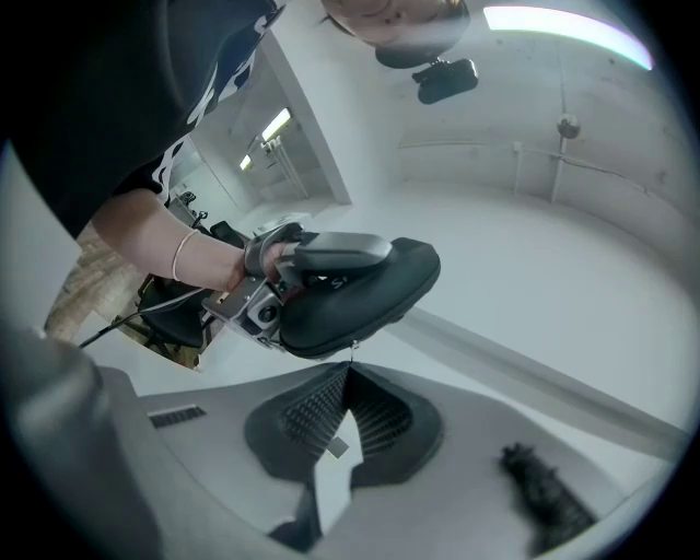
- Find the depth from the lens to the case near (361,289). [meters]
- Approximately 0.117 meters
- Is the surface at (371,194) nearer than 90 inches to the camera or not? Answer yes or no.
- Yes
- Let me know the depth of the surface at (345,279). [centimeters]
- Approximately 12.5 centimeters
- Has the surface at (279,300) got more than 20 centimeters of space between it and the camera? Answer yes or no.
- No
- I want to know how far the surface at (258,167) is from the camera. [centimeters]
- Approximately 388.8 centimeters
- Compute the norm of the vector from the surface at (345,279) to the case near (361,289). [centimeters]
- Approximately 1.6 centimeters
